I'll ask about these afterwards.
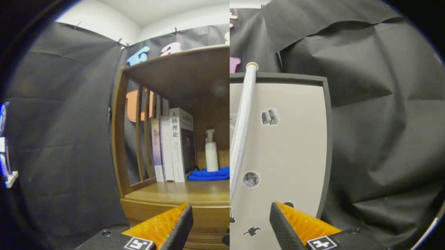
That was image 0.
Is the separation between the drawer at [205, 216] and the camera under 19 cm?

no

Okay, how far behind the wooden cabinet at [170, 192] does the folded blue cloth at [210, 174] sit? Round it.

around 13 cm

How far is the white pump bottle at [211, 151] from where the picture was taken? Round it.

around 58 cm

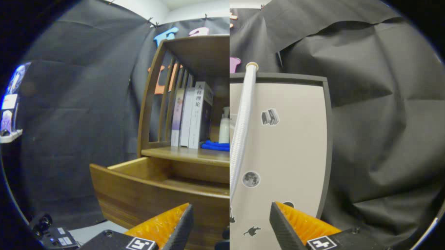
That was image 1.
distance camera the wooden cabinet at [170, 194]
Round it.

around 16 cm

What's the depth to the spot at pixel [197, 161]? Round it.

around 35 cm

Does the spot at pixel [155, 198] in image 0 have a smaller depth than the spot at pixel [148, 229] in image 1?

no

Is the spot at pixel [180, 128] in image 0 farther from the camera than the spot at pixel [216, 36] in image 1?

yes

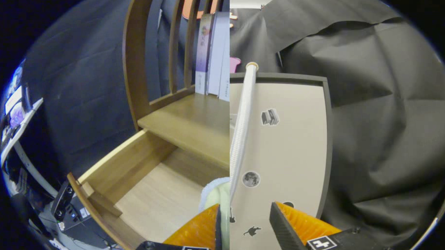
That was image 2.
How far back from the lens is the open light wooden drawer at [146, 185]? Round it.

around 27 cm

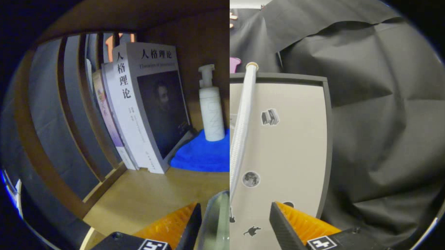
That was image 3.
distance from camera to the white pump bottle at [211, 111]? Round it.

around 31 cm

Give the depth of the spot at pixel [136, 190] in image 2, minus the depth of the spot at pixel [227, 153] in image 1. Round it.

-21 cm

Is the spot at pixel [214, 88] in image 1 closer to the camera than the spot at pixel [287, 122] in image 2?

no

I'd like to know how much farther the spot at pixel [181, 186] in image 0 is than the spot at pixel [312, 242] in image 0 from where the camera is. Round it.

around 36 cm

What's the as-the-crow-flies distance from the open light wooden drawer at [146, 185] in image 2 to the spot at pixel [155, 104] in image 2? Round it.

around 19 cm

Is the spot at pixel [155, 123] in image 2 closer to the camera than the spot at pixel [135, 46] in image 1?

yes

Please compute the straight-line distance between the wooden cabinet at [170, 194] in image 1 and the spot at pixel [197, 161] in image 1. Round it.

around 19 cm

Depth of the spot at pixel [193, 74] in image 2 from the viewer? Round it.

around 35 cm

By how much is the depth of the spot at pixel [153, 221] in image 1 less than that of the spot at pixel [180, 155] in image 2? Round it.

27 cm

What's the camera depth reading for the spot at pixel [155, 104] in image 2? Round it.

around 29 cm

